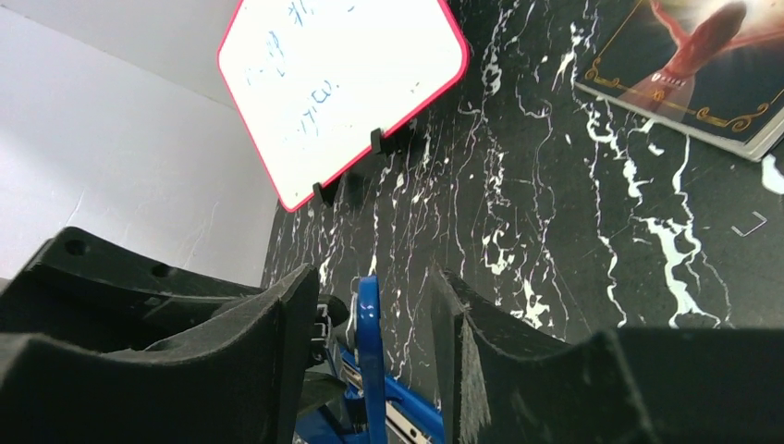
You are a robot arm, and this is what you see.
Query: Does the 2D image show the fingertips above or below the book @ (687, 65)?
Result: Below
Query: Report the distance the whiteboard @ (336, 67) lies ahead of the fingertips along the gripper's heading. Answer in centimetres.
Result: 38.1 cm
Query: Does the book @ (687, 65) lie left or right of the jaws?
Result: Right
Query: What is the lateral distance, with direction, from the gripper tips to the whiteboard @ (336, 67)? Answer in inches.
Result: Left 2.2 in
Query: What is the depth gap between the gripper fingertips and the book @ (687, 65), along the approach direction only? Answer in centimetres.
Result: 15.7 cm
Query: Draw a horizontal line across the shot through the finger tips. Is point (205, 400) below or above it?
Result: Below
